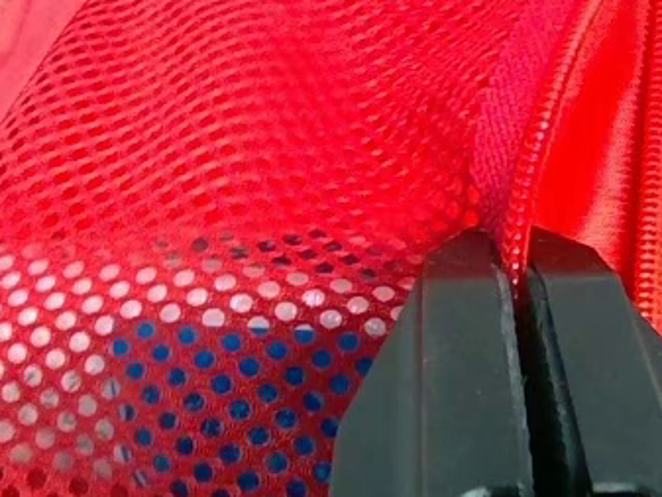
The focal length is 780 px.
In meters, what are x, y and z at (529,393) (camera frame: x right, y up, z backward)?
(0.018, -0.013, -0.070)

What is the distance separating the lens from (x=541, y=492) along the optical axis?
65 millimetres

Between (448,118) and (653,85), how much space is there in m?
0.032

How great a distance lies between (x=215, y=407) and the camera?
100mm

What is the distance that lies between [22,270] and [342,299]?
4.6 centimetres

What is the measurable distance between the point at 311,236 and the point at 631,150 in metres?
0.048

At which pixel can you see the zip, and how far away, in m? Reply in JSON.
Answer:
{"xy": [586, 38], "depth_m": 0.108}

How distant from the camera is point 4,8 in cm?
16.6

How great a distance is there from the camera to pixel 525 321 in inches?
2.91

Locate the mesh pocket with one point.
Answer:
(291, 0)

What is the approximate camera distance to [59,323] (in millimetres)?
108

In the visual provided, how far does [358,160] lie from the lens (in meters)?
0.112

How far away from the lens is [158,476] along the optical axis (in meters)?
0.099

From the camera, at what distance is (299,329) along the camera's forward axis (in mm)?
101

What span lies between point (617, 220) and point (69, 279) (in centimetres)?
7.6

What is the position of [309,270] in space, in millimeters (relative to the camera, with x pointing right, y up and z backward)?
(-3, -3, -104)
